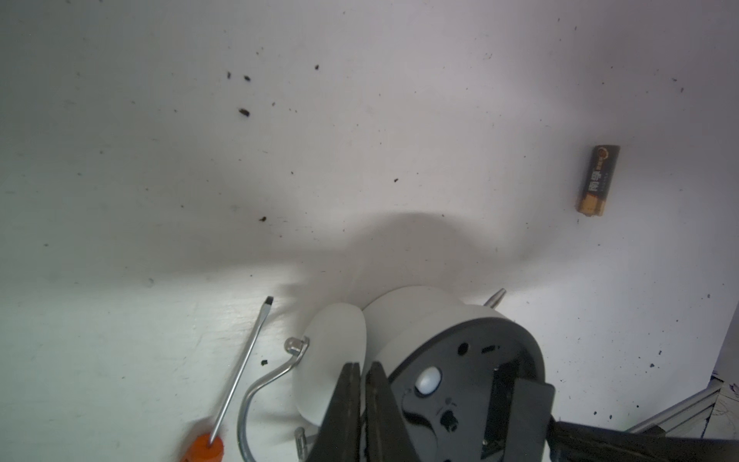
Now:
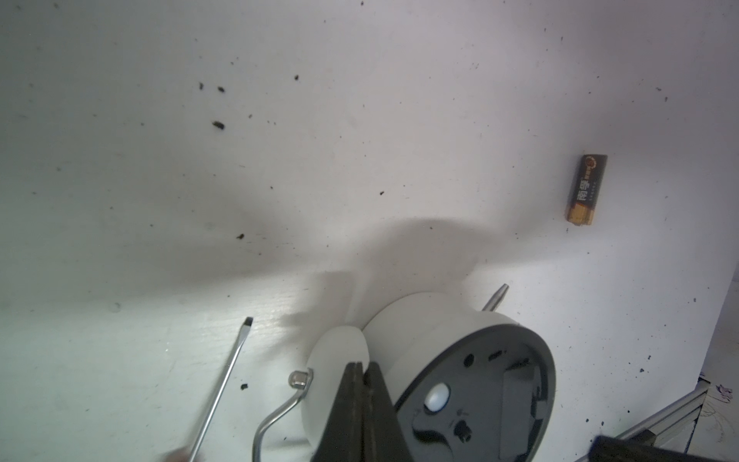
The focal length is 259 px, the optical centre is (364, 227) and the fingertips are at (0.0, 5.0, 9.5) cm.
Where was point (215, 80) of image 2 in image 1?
[242, 69]
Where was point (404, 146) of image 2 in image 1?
[418, 135]
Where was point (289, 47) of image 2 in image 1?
[310, 38]
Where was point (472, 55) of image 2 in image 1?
[485, 45]
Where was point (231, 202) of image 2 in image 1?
[255, 186]
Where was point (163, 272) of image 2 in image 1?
[191, 251]
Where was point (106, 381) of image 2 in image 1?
[140, 352]
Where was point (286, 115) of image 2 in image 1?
[307, 103]
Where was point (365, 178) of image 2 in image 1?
[380, 165]
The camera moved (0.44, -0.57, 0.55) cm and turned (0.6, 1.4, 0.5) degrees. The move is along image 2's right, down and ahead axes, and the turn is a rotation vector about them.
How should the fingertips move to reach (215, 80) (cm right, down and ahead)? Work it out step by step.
Match in image 1: (242, 69)
Lens distortion: small
With the camera's turn undone = (242, 69) rotated by (-0.6, -1.4, -0.5) degrees = (234, 72)
Disparity in x = 234 − 215 = 19 px
Pixels from centre = 234 − 364 = -130 px
Depth = (focal length × move right − pixels from centre × move ahead) ÷ disparity = (259 × 0.44 − (-130) × 0.55) ÷ 19 = (113.96 − (-71.5)) ÷ 19 = 185.46 ÷ 19 = 9.8 cm
Right of the camera ≈ -5.6 cm
Down from the camera ≈ -5.2 cm
From the fingertips = (right, down, depth) − fingertips = (-5.6, -5.2, 9.8) − (0.0, 5.0, 9.5) = (-5.6, -10.2, 0.3) cm
Would closing now pinch that exact spot? no
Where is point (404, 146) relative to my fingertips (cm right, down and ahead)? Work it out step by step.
Match in image 1: (418, 135)
Lens distortion: small
With the camera's turn undone = (418, 135) rotated by (-0.6, -1.4, -0.5) degrees = (410, 138)
Disparity in y = 138 − 146 = -8 px, too small to triangulate
Depth ≈ 13.7 cm
Right of the camera ≈ 2.1 cm
Down from the camera ≈ -4.0 cm
From the fingertips = (right, down, depth) − fingertips = (2.1, -4.0, 13.7) − (0.0, 5.0, 9.5) = (2.1, -9.0, 4.2) cm
Would closing now pinch that exact spot? no
